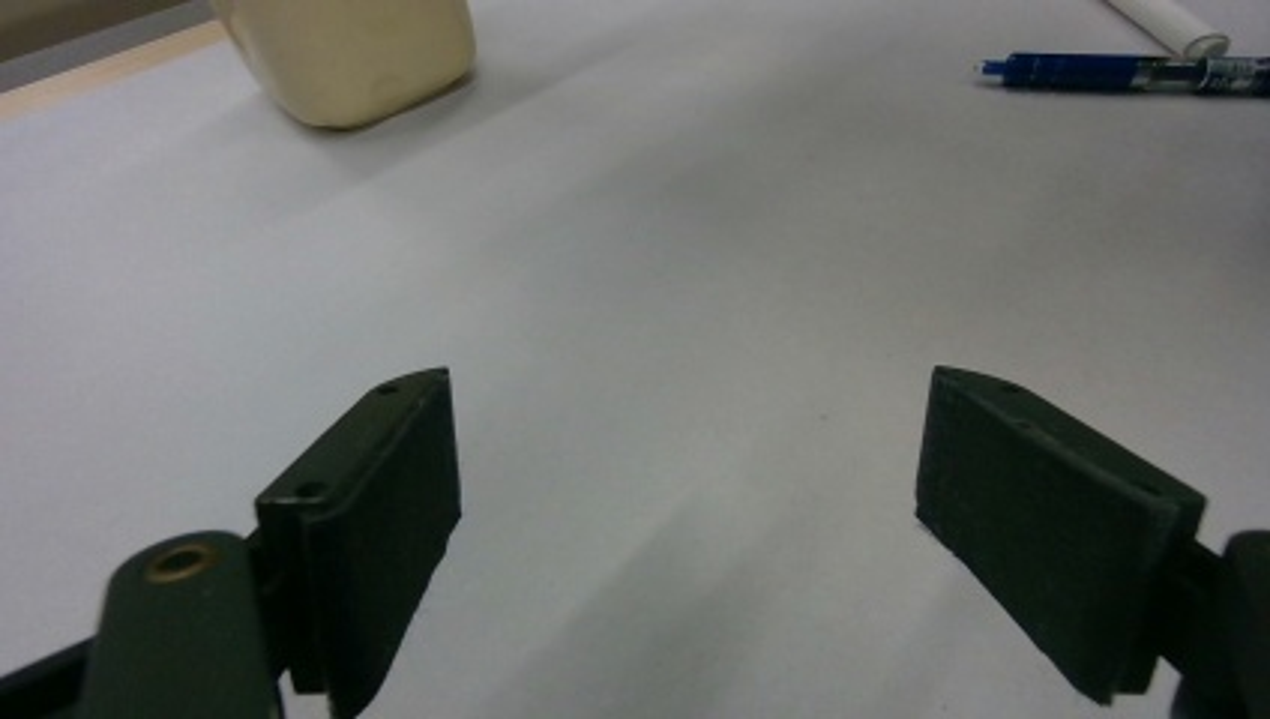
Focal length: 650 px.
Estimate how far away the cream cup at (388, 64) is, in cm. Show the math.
Real size ≈ 8.6 cm
Edge pixels: (247, 64), (471, 64)
Apparent size = 471 - 247 = 224 px
Depth = focal length · real size / apparent size = 650 · 8.6 / 224 = 25.0 cm
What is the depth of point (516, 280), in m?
0.205
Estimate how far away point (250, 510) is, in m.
0.157
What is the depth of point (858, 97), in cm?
26.2
